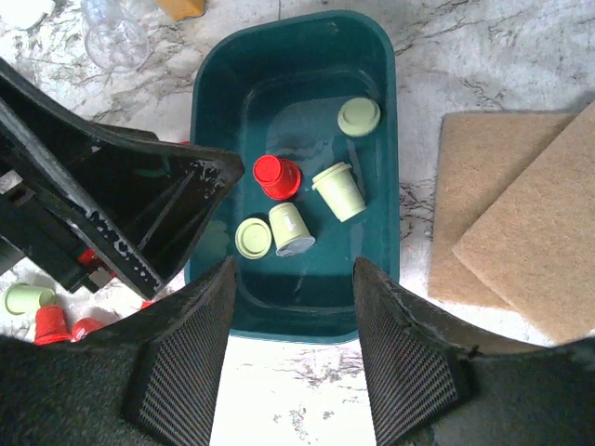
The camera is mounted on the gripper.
How far must you still advance to be level with the red pod at [277, 176] (centimetres)? Number only.
14
The red pod at [277, 176] is to the right of the end effector, true? Yes or no?
No
